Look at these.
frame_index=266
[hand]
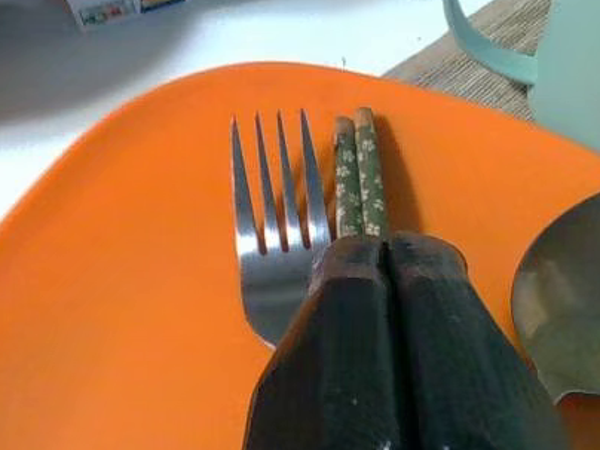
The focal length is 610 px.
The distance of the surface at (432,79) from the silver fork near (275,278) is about 9.3cm.
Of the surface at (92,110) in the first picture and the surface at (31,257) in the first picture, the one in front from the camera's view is the surface at (31,257) in the first picture.
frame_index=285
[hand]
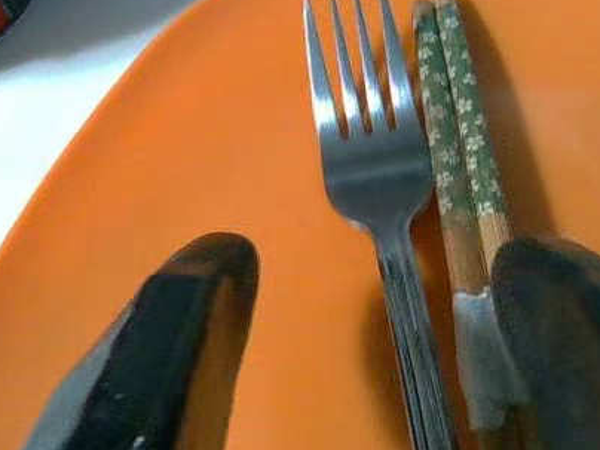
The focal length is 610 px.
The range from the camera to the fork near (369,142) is 13.9cm.
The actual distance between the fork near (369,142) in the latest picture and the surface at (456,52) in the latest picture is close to 3.2cm.
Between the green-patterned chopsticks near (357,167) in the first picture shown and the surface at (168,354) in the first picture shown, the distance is 7.0cm.
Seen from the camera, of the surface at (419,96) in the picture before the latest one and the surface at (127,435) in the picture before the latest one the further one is the surface at (419,96) in the picture before the latest one.
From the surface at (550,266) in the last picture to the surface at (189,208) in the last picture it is 8.6cm.
